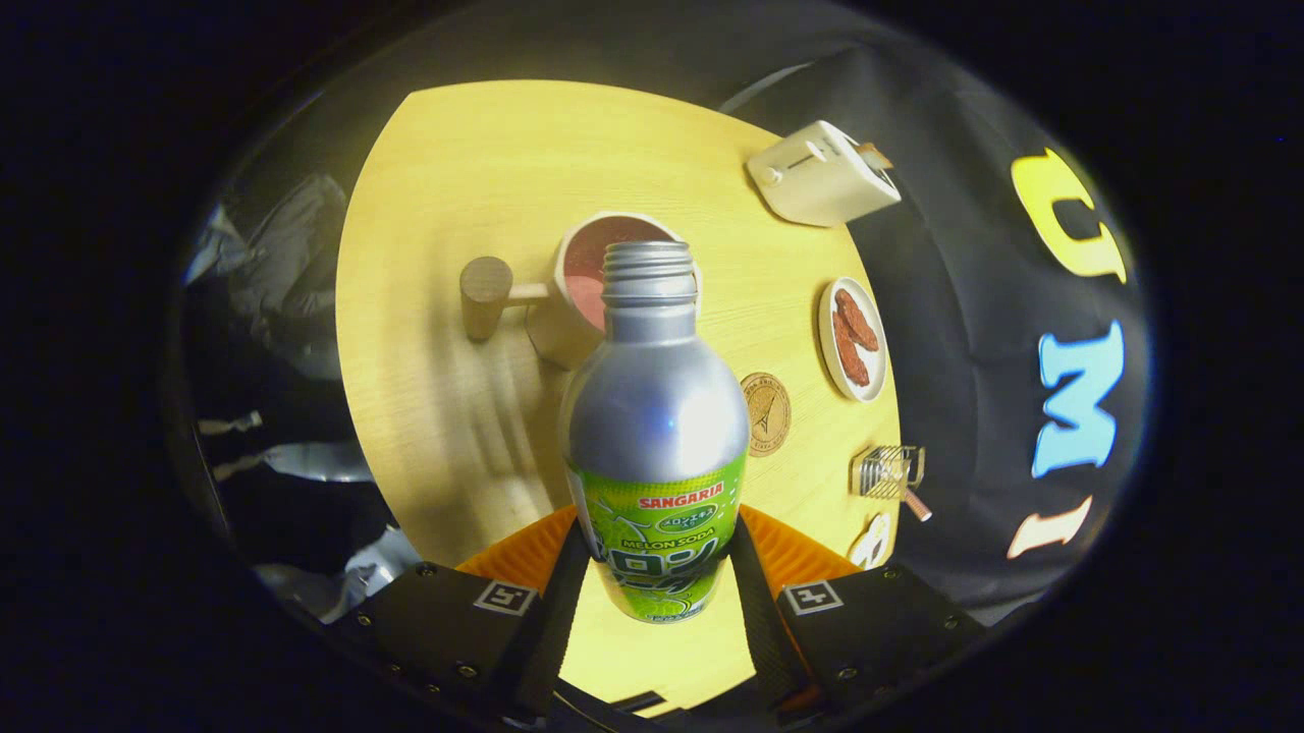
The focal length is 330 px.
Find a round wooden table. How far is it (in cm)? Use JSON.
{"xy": [479, 183], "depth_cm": 22.4}
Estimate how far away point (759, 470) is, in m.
0.322
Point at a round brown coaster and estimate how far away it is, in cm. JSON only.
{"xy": [766, 413], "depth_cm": 33.7}
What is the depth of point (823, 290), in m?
0.440
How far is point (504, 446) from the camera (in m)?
0.216
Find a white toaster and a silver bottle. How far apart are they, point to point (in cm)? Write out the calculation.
White toaster: at (823, 173), depth ≈ 31.2 cm
Silver bottle: at (652, 417), depth ≈ 8.4 cm
Difference across the image ≈ 38.3 cm
Depth difference = 31.2 - 8.4 = 22.8 cm
Distance = √(difference across the image² + depth difference²) = √(38.3² + 22.8²) = 44.6 cm
